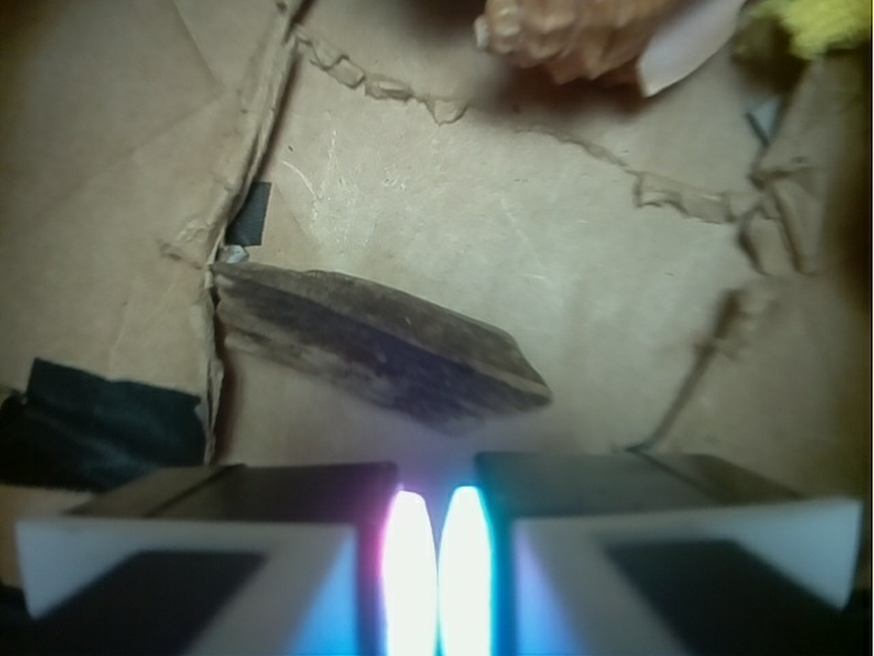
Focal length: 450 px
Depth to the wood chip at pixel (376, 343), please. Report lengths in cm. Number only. 9.3
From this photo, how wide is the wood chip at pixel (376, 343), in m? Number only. 0.025
